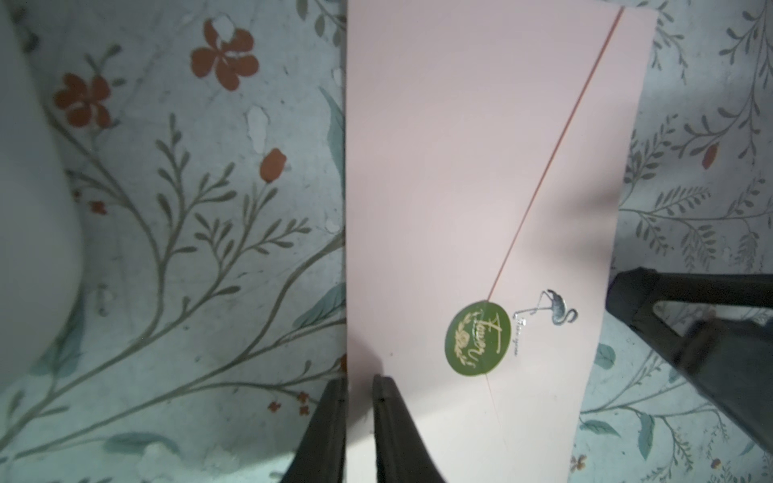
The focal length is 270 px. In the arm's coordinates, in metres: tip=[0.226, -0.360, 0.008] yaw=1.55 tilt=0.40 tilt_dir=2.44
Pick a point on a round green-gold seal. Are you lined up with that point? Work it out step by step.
Round green-gold seal: at (479, 331)
Spot straight below the gripper: (368, 392)
Gap right in the picture: about 0.043 m
Gap up in the picture: about 0.017 m
Picture right, in the arm's axes = (cos(yaw), sin(yaw)) = (cos(1.55), sin(1.55)) = (0.021, 1.000)
Picture up, in the arm's axes = (-sin(yaw), cos(yaw)) = (-1.000, 0.021)
Move = gap right * picture right + gap up * picture up = 0.043 * (0.021, 1.000) + 0.017 * (-1.000, 0.021) = (-0.016, 0.043) m
New position = tip + move = (0.226, -0.360) + (-0.016, 0.043) = (0.210, -0.317) m
Distance to move = sqrt((-0.016)^2 + 0.043^2) = 0.046 m
Lined up (within 0.02 m)? 0.046 >= 0.02, so no
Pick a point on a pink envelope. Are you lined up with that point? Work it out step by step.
Pink envelope: at (492, 91)
Spot straight below the gripper: (368, 392)
Gap right in the picture: about 0.041 m
Gap up in the picture: about 0.095 m
Picture right, in the arm's axes = (cos(yaw), sin(yaw)) = (cos(1.55), sin(1.55)) = (0.021, 1.000)
Picture up, in the arm's axes = (-sin(yaw), cos(yaw)) = (-1.000, 0.021)
Move = gap right * picture right + gap up * picture up = 0.041 * (0.021, 1.000) + 0.095 * (-1.000, 0.021) = (-0.094, 0.043) m
New position = tip + move = (0.226, -0.360) + (-0.094, 0.043) = (0.132, -0.317) m
Distance to move = sqrt((-0.094)^2 + 0.043^2) = 0.103 m
Lined up (within 0.02 m)? 0.103 >= 0.02, so no
